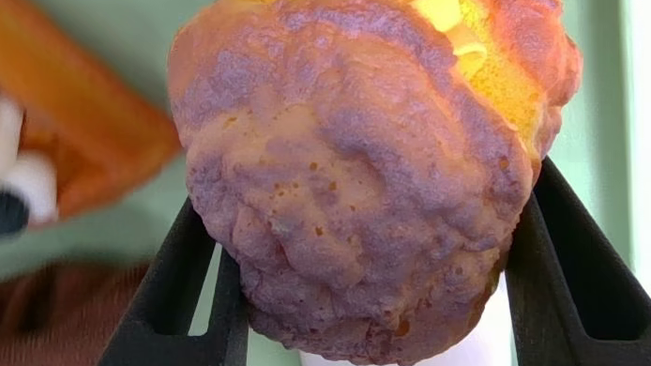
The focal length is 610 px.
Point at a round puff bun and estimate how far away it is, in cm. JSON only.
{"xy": [365, 149], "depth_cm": 8.7}
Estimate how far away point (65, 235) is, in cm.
19.8
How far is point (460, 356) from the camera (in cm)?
17.0
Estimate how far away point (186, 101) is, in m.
0.10
